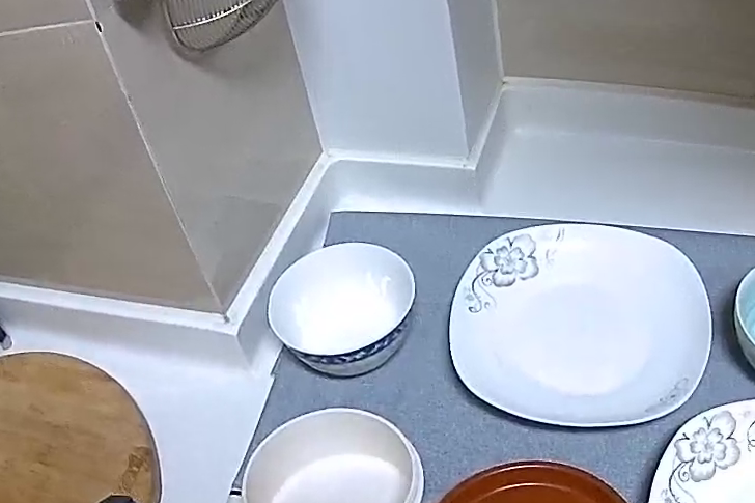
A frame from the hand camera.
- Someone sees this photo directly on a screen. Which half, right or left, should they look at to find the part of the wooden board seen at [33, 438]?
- left
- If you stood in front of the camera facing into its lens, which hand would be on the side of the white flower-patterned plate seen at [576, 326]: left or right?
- left
